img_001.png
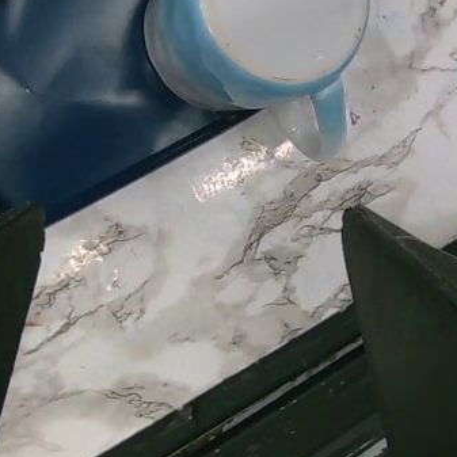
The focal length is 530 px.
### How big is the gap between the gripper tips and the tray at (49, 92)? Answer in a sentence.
From the fingertips, the distance to the tray at (49, 92) comes to 15.5 cm.

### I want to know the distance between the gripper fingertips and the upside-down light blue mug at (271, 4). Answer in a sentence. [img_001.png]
The Euclidean distance from the gripper fingertips to the upside-down light blue mug at (271, 4) is 10.0 cm.

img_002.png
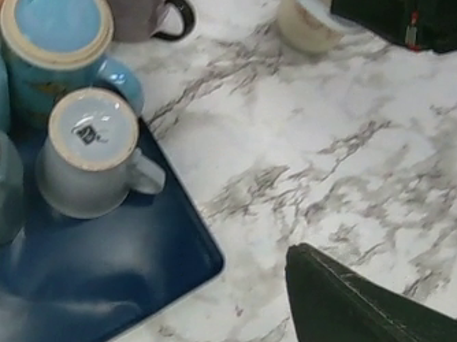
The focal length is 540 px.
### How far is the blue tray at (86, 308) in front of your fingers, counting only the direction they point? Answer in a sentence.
The approach depth from the fingertips to the blue tray at (86, 308) is about 12.9 cm.

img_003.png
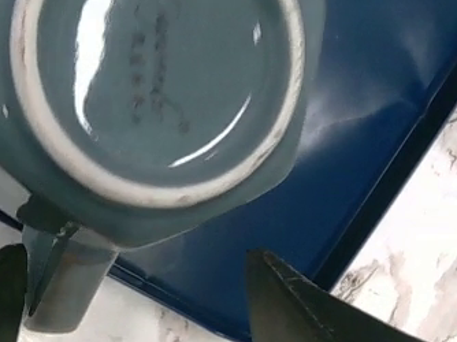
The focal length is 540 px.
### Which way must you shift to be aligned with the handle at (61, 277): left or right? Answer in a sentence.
Compared with the jaws, the handle at (61, 277) is off to the left.

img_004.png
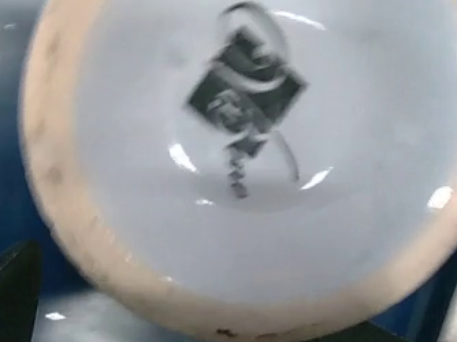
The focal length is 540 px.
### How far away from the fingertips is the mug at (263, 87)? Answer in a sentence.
The distance from the fingertips to the mug at (263, 87) is 8.4 cm.

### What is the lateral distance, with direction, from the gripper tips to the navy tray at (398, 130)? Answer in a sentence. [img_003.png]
Centering the tool tip on the navy tray at (398, 130) calls for a sideways translation of 11.2 cm to the right.

